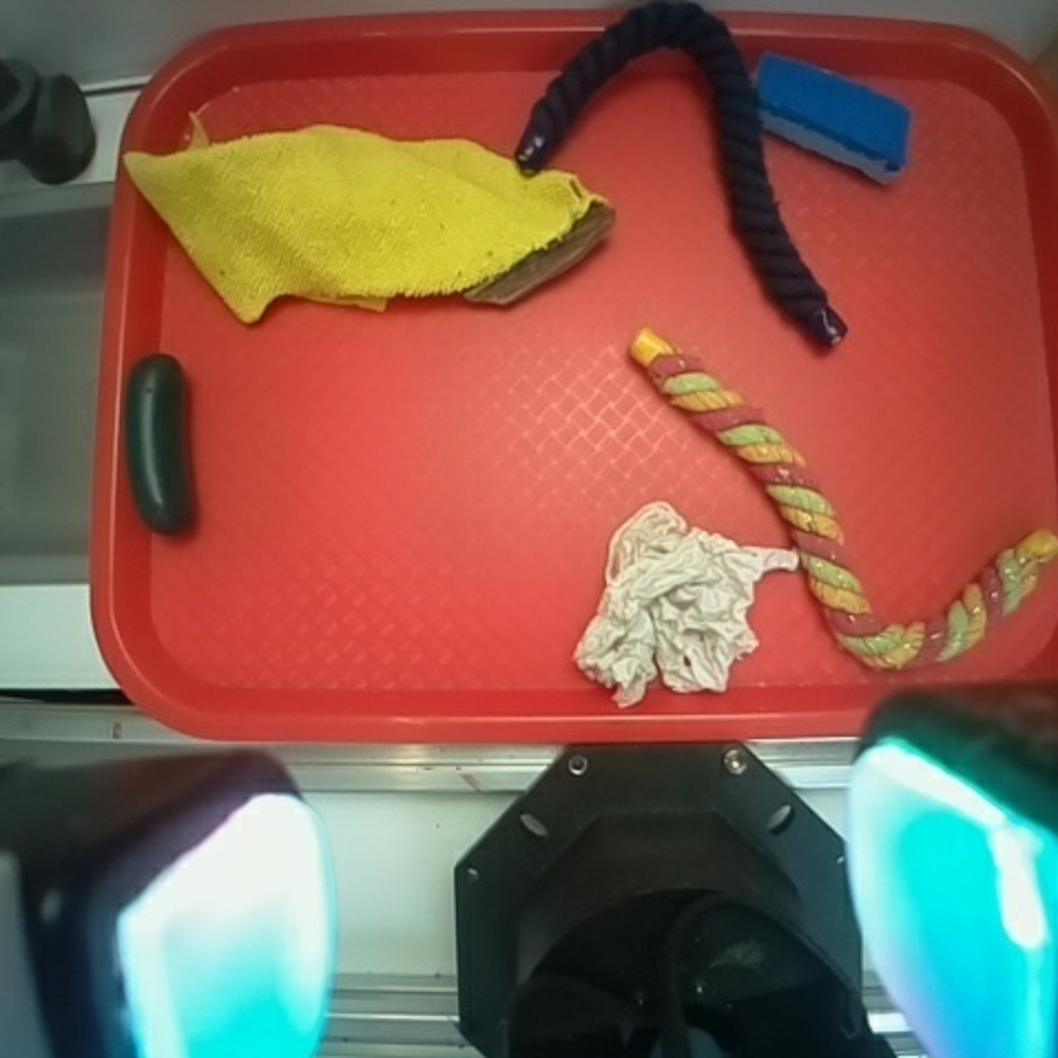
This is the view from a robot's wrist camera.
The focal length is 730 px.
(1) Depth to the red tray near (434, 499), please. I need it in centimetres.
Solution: Depth: 28.6 centimetres.
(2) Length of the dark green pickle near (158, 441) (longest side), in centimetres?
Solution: Around 6.7 centimetres, longest side.
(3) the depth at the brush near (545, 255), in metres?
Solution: About 0.278 metres from the camera.
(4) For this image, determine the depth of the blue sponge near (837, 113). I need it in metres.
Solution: Somewhere near 0.293 metres.
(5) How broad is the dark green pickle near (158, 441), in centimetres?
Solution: Maybe 2.1 centimetres.
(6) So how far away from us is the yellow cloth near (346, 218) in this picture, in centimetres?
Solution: Close to 26.6 centimetres.
